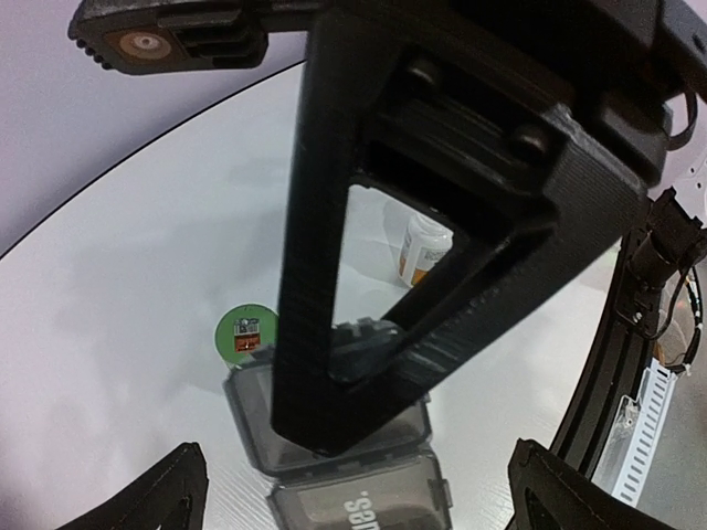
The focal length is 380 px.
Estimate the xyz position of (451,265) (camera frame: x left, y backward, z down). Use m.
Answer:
(-0.029, -0.100, 0.000)

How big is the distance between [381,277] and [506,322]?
351 millimetres

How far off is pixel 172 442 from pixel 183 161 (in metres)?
0.40

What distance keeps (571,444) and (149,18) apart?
1.381ft

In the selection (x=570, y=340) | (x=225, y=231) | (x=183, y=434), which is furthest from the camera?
(x=225, y=231)

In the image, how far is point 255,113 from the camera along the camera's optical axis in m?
0.60

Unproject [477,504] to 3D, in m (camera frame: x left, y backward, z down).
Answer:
(-0.115, -0.272, 0.207)

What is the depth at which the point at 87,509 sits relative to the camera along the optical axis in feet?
0.80

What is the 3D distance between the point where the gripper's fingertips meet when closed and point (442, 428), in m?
0.26

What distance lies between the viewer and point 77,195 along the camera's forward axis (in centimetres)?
47.9

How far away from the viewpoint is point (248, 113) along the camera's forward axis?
1.963 feet

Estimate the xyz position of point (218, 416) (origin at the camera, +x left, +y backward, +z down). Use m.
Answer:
(0.115, -0.314, 0.137)

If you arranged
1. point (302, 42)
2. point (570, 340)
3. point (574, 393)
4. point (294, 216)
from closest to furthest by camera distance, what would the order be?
point (294, 216) < point (574, 393) < point (570, 340) < point (302, 42)

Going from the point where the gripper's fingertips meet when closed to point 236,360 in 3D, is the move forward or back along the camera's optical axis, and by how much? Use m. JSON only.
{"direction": "forward", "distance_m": 0.146}

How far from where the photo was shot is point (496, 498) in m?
0.27

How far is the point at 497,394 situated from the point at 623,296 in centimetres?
22.9

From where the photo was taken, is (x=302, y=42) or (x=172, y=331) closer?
(x=172, y=331)

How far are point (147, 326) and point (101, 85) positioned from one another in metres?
0.38

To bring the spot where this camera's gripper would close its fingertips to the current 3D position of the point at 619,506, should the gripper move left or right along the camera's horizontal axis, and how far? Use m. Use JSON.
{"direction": "right", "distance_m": 0.052}

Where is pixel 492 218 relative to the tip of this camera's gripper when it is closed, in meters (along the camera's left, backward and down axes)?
(-0.037, -0.003, -0.067)

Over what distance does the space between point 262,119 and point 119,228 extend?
0.29 metres

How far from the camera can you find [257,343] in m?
0.25

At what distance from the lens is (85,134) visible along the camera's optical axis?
469 millimetres

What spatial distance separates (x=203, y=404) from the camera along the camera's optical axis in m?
0.32

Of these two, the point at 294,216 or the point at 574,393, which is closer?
the point at 294,216

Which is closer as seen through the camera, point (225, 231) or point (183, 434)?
point (183, 434)

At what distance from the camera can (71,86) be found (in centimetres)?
40.7
